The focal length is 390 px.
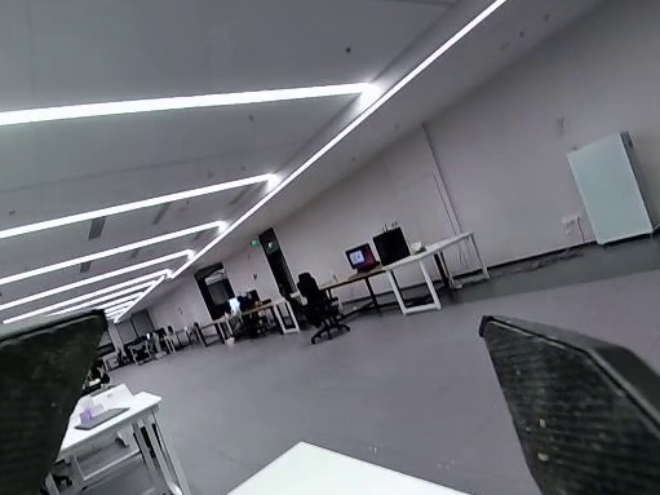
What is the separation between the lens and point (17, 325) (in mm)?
64

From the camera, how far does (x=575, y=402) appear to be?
6.7cm

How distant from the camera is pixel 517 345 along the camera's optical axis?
0.083 m

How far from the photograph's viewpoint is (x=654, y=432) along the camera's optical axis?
0.053 m

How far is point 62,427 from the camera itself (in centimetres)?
7.0

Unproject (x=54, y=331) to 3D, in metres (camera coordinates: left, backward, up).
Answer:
(0.053, -0.070, -0.016)

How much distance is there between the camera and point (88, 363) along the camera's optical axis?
0.261 ft

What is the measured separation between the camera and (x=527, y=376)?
8.0 centimetres

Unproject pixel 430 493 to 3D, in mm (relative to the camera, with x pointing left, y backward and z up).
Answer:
(-141, -523, -342)

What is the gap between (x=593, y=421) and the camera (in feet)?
0.207

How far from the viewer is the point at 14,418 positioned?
0.058 meters

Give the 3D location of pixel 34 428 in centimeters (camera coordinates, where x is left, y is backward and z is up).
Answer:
(5.3, -6.2, -3.2)
